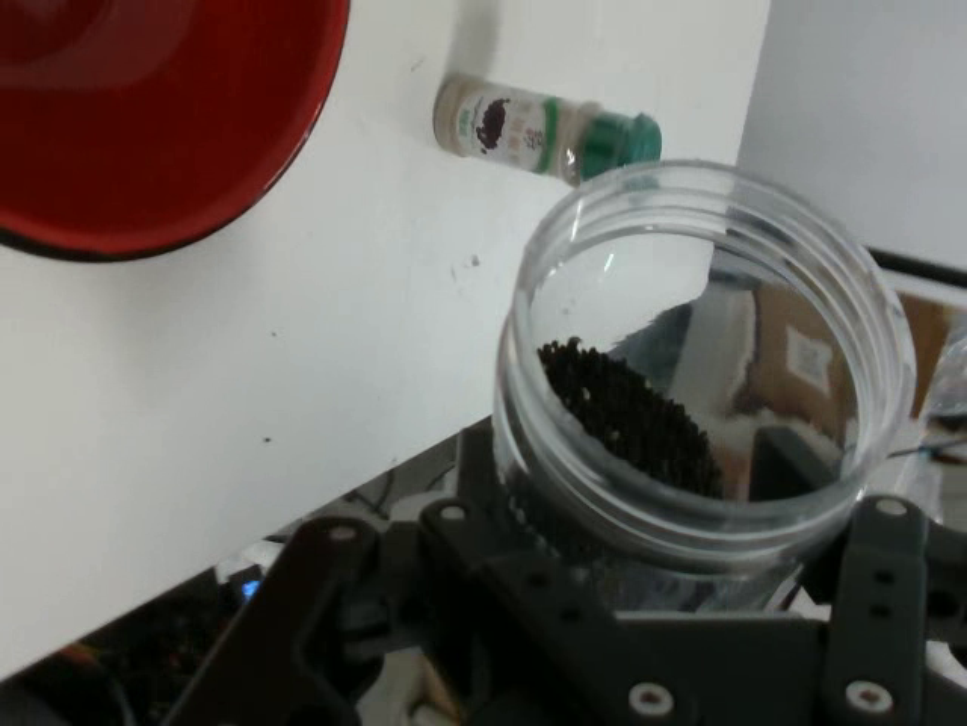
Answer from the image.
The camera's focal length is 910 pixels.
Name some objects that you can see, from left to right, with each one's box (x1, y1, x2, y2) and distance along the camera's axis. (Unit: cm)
- red bowl: [0, 0, 349, 260]; 26.9 cm
- spice bottle: [434, 74, 662, 186]; 39.8 cm

